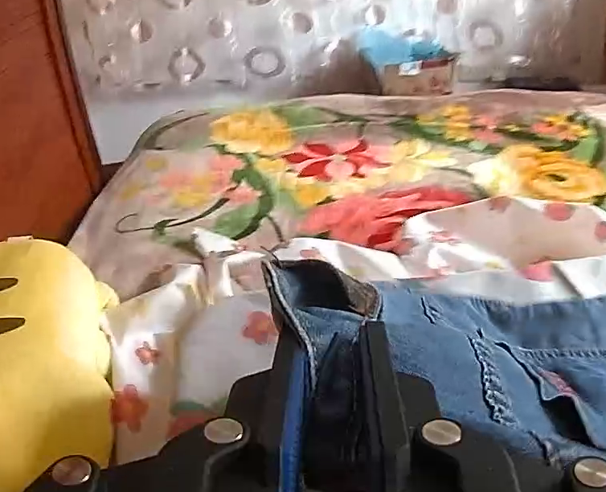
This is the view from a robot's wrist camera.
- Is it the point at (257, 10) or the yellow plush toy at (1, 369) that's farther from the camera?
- The point at (257, 10).
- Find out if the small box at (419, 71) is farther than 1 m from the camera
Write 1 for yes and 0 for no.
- 1
